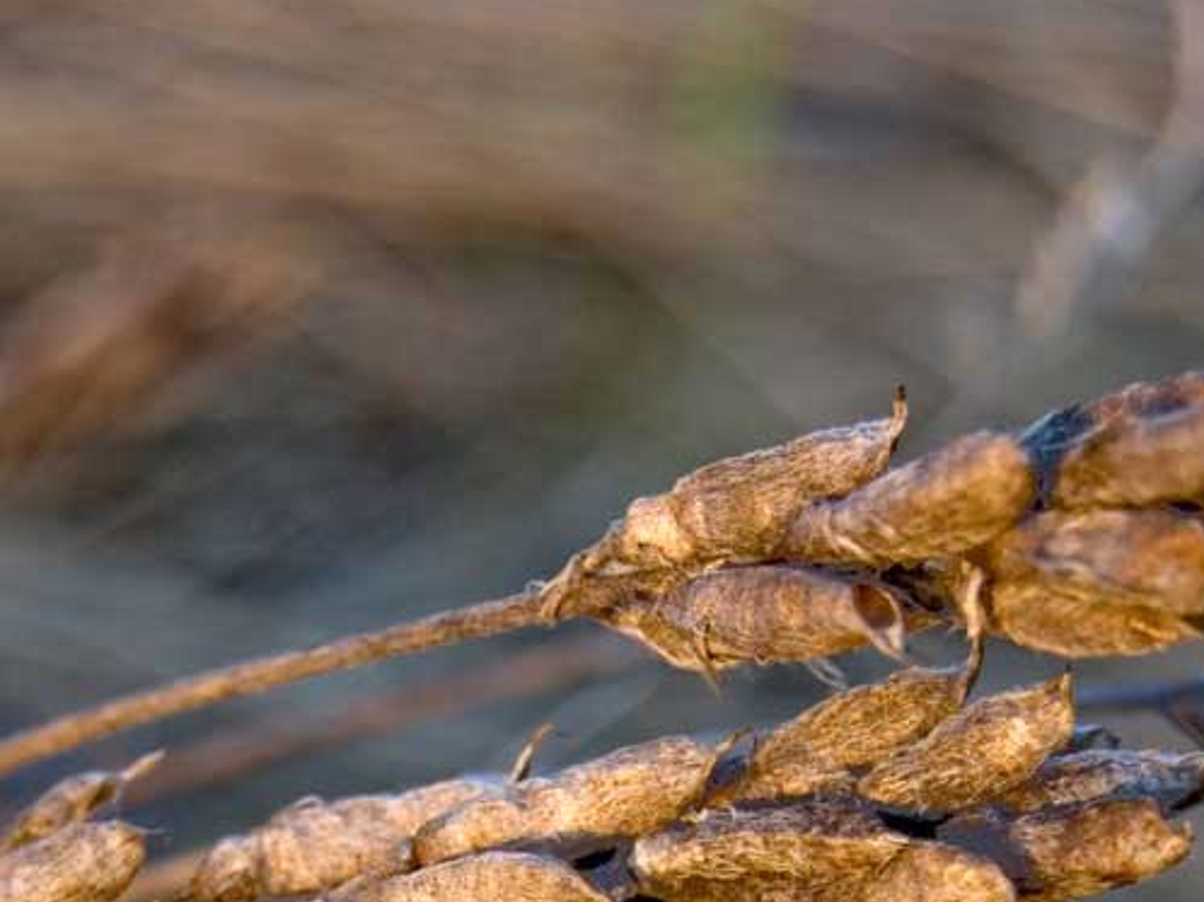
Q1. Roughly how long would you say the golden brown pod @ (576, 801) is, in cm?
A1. Maybe 1.5 cm.

